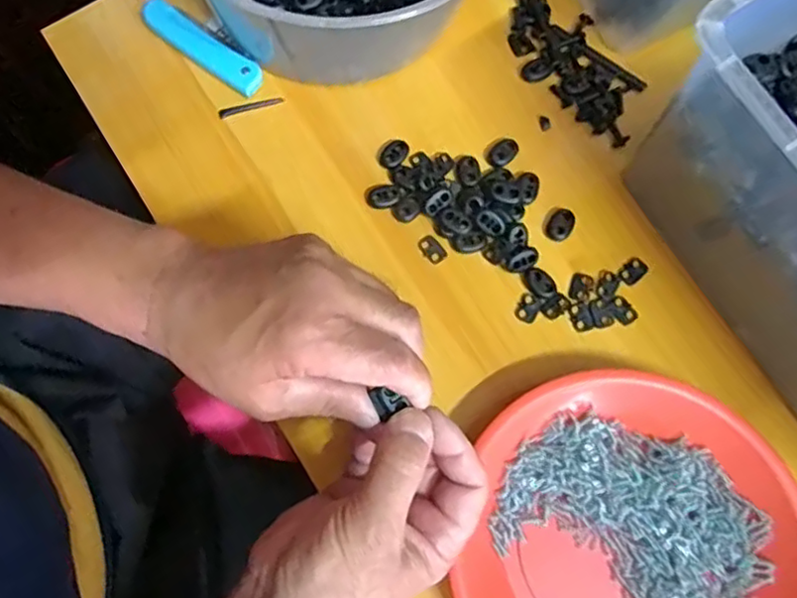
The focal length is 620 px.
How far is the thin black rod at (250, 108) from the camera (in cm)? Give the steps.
Opposite edges: (218, 115), (284, 98)
Real size ≈ 4.6 cm
Size in pixels = √((284 - 218)² + (115 - 98)²) = 68 px
Distance = focal length · real size / size in pixels = 620 · 4.6 / 68 = 41.9 cm
